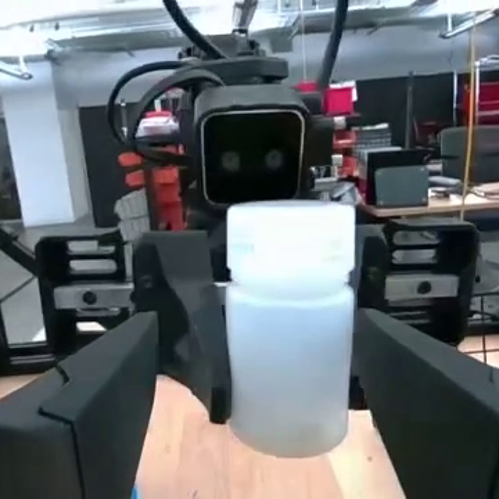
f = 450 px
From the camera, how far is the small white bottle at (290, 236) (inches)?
4.0
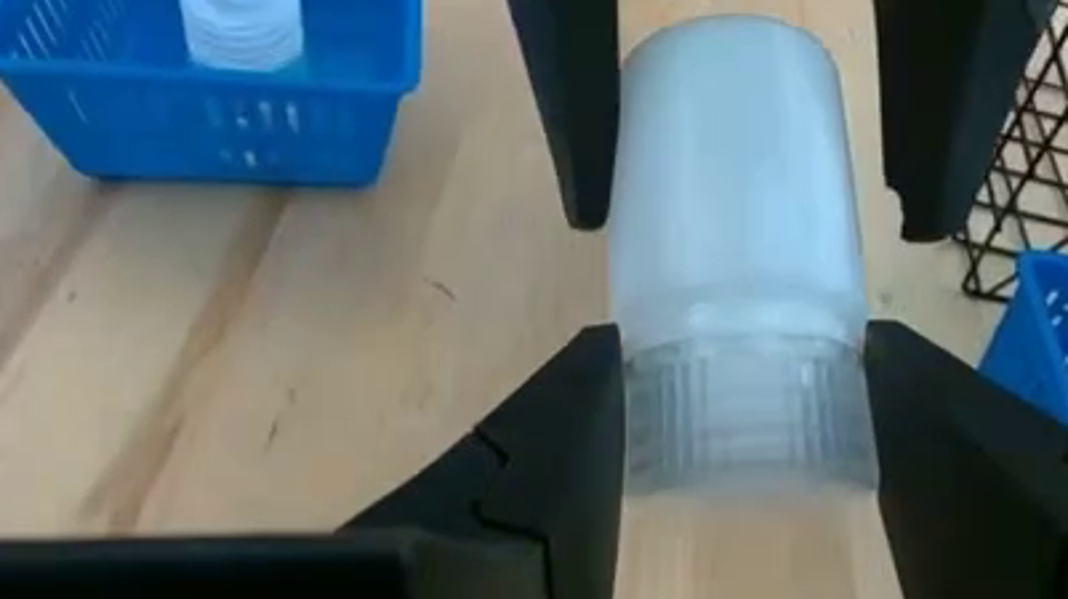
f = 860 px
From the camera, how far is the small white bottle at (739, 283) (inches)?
3.9
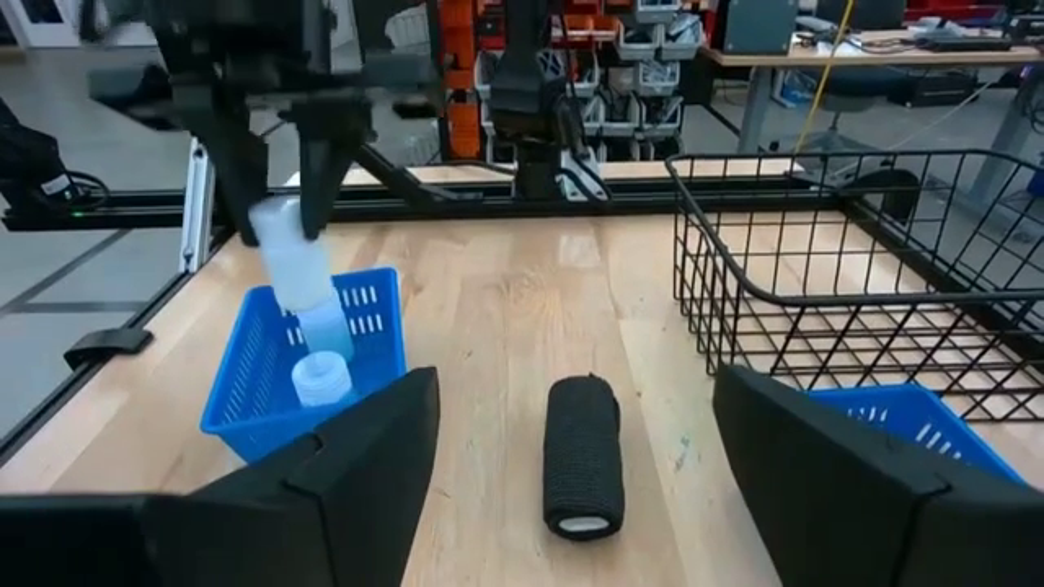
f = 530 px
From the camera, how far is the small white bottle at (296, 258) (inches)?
11.6
